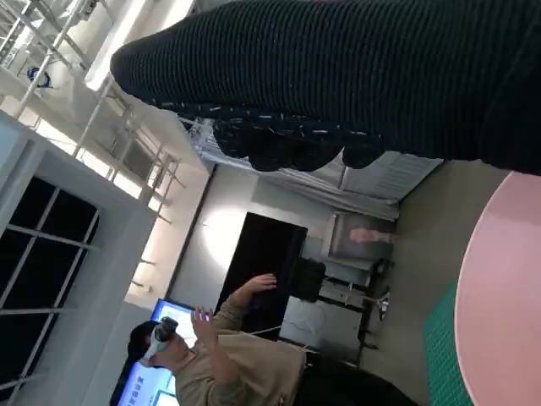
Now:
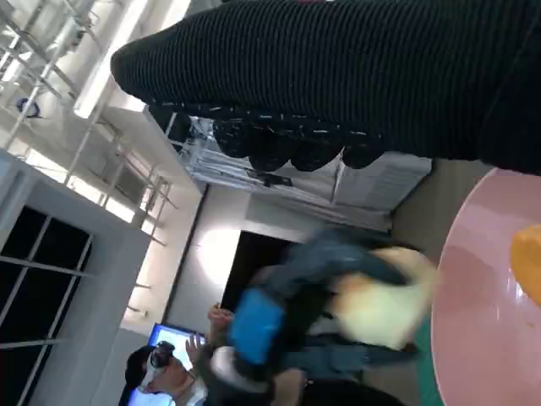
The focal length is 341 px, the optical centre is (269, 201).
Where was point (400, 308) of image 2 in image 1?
moved
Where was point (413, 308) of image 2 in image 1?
moved
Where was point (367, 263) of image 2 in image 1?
moved
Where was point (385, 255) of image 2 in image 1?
moved
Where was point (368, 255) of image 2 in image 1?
moved
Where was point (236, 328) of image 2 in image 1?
moved
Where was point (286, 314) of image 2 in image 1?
moved
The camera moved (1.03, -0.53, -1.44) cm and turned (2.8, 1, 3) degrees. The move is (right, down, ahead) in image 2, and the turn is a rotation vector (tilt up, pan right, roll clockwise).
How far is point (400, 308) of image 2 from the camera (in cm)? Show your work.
Same point in image 1: it moved, so can't triangulate
Estimated depth ~ 17.6 cm
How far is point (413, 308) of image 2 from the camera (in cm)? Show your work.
Same point in image 1: it moved, so can't triangulate
Estimated depth ~ 17.6 cm
